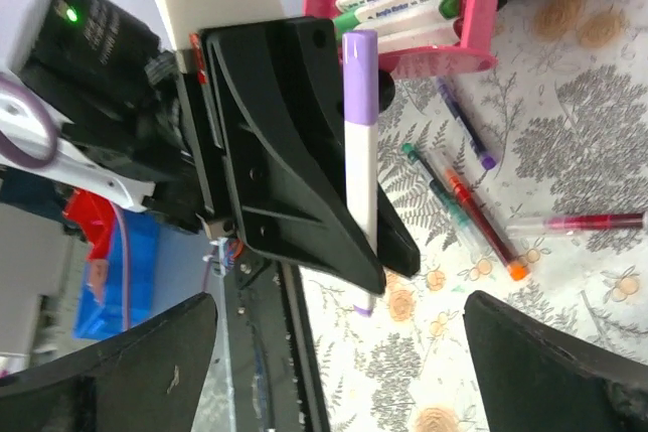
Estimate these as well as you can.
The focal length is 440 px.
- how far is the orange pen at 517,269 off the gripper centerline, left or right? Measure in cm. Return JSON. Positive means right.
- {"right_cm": 12}
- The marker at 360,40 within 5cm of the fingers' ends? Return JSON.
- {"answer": false}
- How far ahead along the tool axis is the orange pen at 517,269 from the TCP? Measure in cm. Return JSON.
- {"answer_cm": 10}
